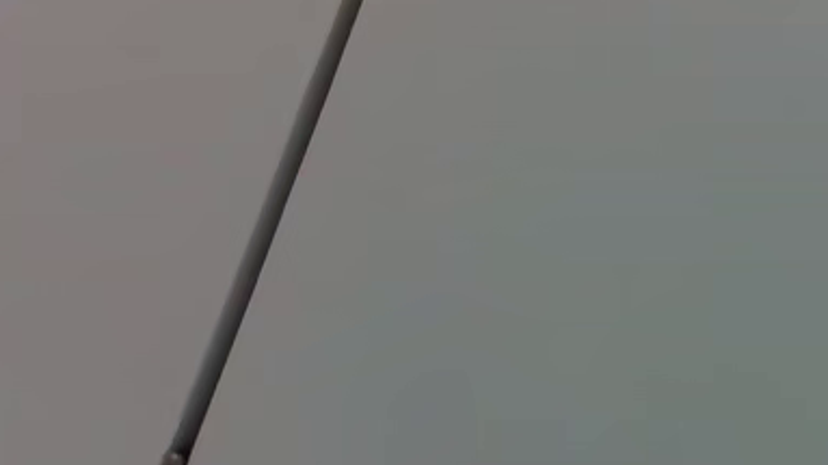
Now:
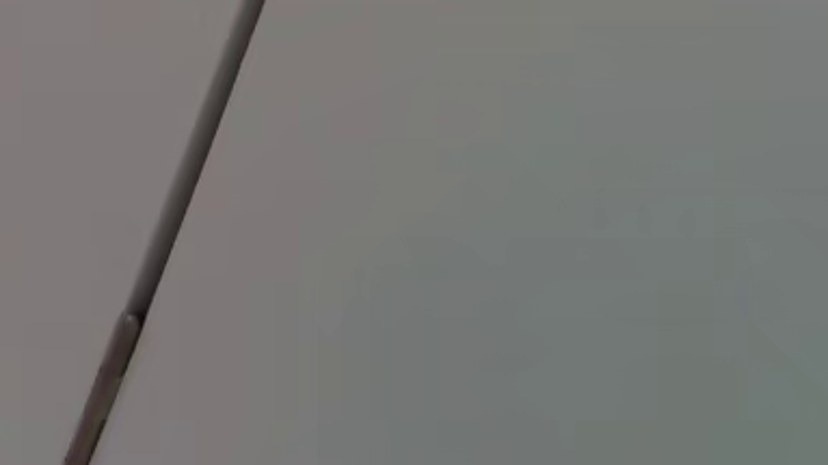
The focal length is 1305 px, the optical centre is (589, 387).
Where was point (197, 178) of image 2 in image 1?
[242, 319]
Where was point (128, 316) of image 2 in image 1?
[173, 455]
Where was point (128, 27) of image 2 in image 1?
[174, 173]
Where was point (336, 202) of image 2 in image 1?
[379, 342]
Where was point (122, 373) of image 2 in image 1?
out of view
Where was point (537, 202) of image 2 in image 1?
[579, 341]
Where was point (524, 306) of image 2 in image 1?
[567, 444]
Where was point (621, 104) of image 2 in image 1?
[662, 247]
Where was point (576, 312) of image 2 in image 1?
[619, 450]
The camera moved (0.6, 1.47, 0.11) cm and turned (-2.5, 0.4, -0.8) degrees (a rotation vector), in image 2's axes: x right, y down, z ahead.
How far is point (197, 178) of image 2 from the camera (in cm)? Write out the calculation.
In image 1: (242, 319)
Lens distortion: small
Without the rotation = (242, 319) rotated by (2.5, -0.4, 0.8) degrees = (232, 257)
Shift in y = 257 - 178 = 79 px
Pixels from centre = 257 - 387 = -130 px
Depth = (focal length * move down - pixels from centre * move ahead) / shift = (1305 * 1.47 - (-130) * 0.11) / 79 = (1918.35 - (-14.3)) / 79 = 1932.65 / 79 = 24.5 cm
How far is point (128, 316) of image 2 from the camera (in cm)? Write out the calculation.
In image 1: (173, 455)
Lens distortion: small
Without the rotation = (173, 455) rotated by (2.5, -0.4, 0.8) degrees = (163, 392)
Shift in y = 392 - 316 = 76 px
Pixels from centre = 392 - 387 = 5 px
Depth = (focal length * move down - pixels from centre * move ahead) / shift = (1305 * 1.47 - 5 * 0.11) / 76 = (1918.35 - 0.55) / 76 = 1917.8 / 76 = 25.2 cm
